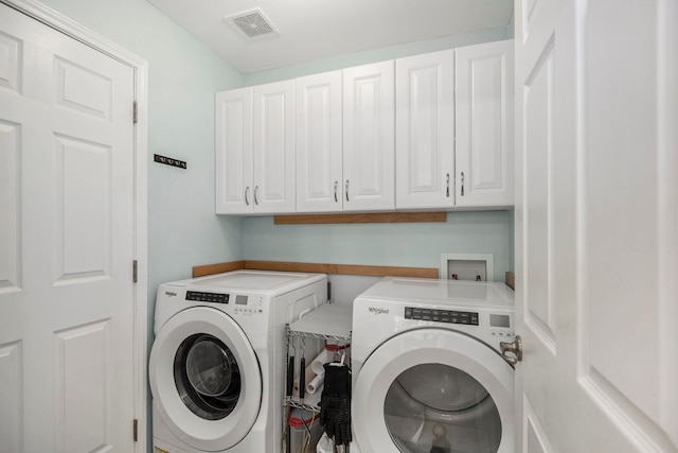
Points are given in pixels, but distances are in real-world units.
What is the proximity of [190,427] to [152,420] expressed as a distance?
30 cm

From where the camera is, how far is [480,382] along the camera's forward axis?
1.13 m

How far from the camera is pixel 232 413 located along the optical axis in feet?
4.86

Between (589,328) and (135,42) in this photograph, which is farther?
(135,42)

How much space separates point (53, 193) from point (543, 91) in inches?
70.6

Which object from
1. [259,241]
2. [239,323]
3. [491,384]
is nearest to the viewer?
[491,384]

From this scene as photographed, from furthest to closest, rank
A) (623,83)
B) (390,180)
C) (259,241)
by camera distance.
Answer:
(259,241) → (390,180) → (623,83)

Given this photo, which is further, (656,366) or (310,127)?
(310,127)

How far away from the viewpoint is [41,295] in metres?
1.25

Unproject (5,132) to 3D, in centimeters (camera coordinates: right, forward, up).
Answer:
(-126, 115, 36)

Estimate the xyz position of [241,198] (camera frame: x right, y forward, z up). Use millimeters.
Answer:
(-680, 2109, 191)

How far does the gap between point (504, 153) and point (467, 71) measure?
1.56ft

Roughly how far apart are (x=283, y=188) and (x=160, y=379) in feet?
4.14

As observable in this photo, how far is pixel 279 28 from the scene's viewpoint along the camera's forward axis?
1888mm

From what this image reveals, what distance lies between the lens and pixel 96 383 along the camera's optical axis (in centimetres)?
144

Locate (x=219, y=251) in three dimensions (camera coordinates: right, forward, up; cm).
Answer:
(-88, 224, -19)

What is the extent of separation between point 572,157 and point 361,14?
1690 millimetres

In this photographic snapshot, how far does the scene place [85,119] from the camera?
1392mm

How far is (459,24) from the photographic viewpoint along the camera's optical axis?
1.87 meters

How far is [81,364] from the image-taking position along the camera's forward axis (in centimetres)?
138

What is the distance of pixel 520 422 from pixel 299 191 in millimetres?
1544

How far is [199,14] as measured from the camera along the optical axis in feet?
5.83

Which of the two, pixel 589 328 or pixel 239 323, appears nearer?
pixel 589 328
